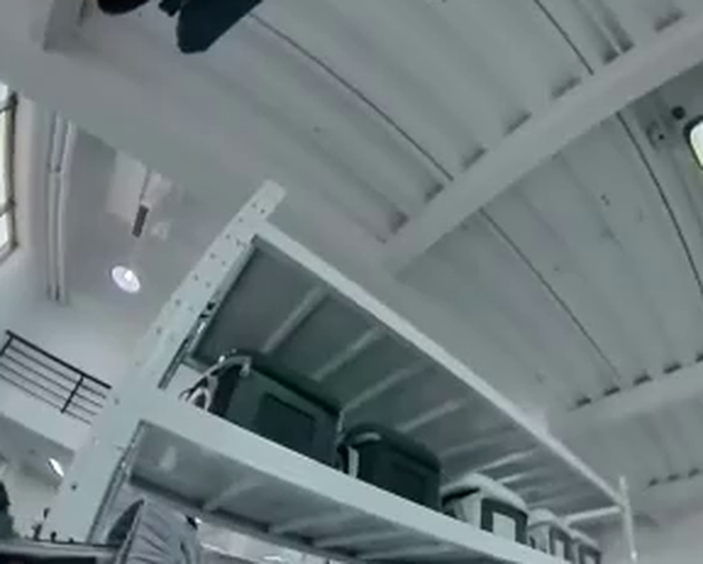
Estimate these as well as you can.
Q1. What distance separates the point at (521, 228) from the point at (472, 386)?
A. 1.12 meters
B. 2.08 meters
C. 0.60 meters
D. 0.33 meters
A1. A.

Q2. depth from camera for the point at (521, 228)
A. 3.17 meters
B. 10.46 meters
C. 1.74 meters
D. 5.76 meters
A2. C.

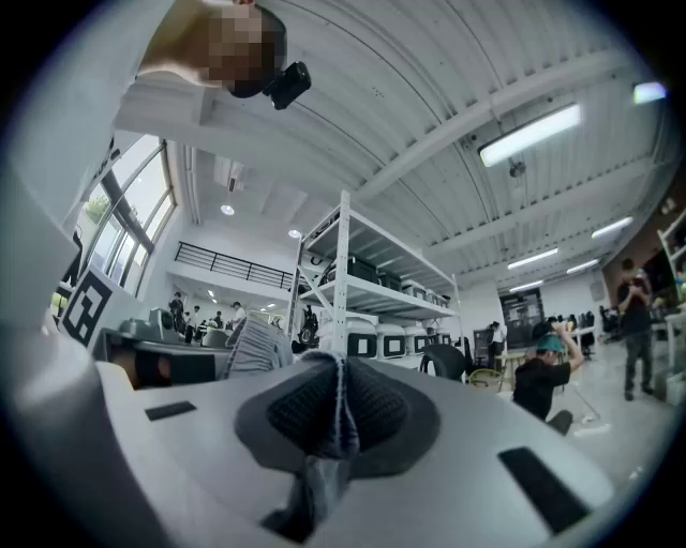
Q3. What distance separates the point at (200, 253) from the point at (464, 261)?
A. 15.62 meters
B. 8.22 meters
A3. B.

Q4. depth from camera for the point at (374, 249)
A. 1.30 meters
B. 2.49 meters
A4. A.

